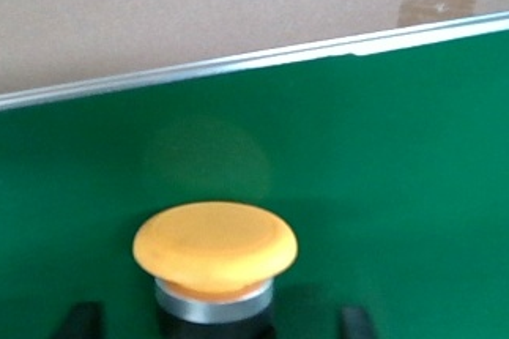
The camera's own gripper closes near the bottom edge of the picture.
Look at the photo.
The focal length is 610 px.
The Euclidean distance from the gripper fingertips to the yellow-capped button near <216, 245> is 3.6 centimetres.
